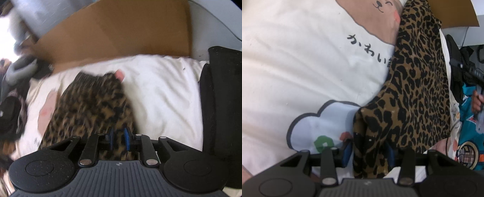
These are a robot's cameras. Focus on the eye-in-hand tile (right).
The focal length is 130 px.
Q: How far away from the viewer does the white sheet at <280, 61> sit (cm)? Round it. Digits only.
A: 10
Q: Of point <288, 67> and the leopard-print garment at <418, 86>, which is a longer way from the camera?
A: leopard-print garment at <418, 86>
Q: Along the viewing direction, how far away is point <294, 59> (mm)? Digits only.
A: 108
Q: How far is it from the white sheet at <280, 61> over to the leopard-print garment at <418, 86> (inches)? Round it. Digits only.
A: 9
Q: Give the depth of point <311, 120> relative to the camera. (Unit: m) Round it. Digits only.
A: 0.12
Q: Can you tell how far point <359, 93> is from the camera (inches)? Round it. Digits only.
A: 6
